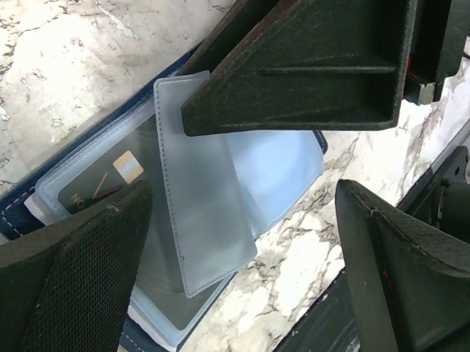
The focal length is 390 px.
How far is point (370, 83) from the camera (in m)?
0.150
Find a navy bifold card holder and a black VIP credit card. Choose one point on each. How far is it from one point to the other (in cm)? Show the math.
Navy bifold card holder: at (14, 220), depth ≈ 13.0 cm
Black VIP credit card: at (115, 170), depth ≈ 15.1 cm
Difference in the image plane ≈ 3.0 cm
Depth difference = 15.1 - 13.0 = 2.1 cm
Straight-line distance = sqrt(difference in the image plane^2 + depth difference^2) = sqrt(3.0^2 + 2.1^2) = 3.7 cm
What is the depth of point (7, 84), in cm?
13.2
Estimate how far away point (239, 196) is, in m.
0.196
